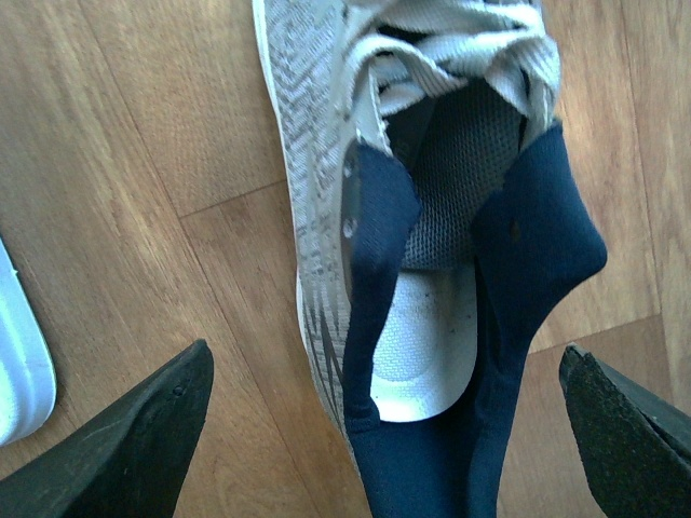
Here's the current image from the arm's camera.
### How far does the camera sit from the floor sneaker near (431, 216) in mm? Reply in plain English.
About 151 mm from the camera.

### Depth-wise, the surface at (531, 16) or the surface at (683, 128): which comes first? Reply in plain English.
It's the surface at (531, 16).

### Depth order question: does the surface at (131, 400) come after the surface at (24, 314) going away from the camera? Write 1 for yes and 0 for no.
0

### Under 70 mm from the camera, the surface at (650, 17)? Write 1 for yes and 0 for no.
0

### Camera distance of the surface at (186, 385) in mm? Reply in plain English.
Estimated at 85 mm.

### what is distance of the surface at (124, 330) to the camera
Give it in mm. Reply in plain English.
It's about 220 mm away.

